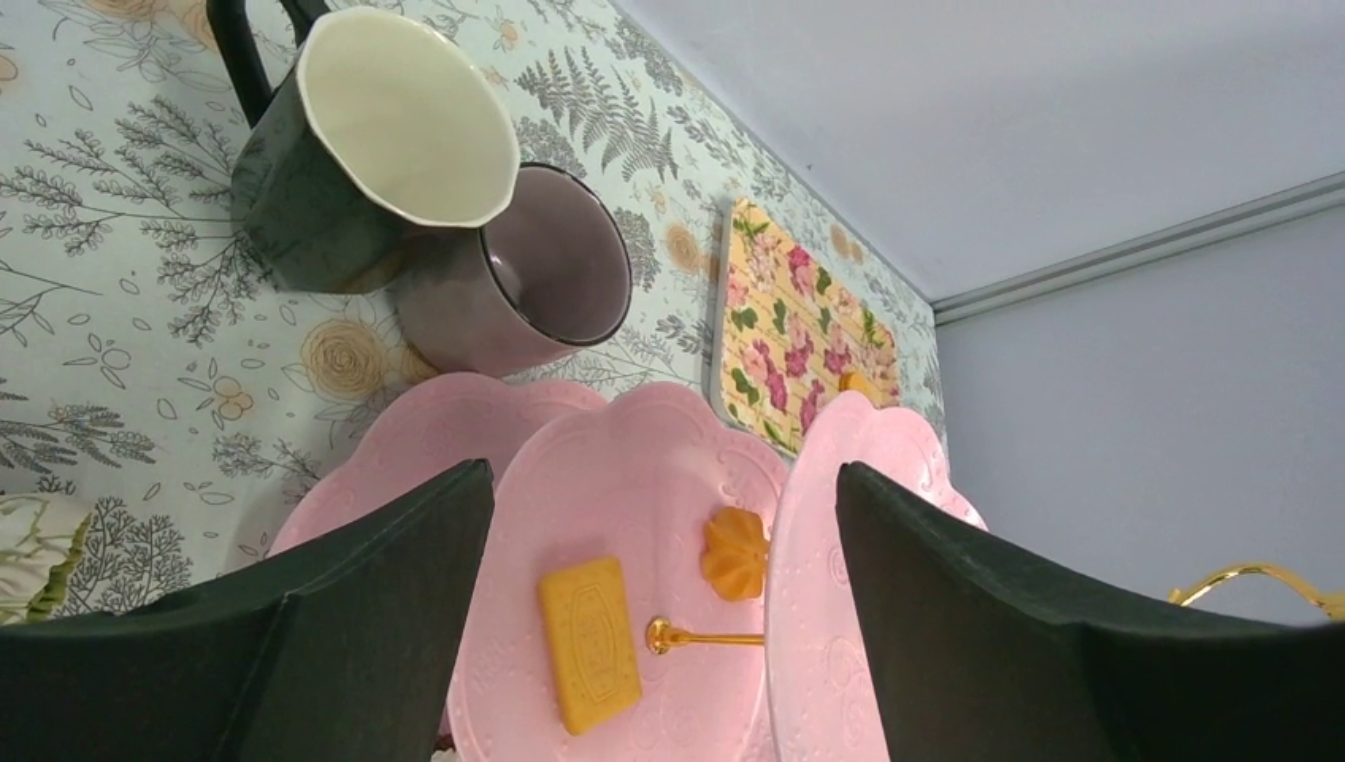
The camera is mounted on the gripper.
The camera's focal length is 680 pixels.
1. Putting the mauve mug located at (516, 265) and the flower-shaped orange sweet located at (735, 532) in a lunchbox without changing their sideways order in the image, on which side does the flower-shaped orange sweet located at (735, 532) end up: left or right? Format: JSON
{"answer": "right"}
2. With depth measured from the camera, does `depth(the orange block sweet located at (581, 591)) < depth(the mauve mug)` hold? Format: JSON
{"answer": "yes"}
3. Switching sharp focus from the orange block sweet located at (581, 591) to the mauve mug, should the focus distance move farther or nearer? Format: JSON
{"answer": "farther"}
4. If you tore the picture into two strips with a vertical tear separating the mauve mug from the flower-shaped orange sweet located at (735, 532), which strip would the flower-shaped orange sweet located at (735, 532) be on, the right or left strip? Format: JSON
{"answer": "right"}
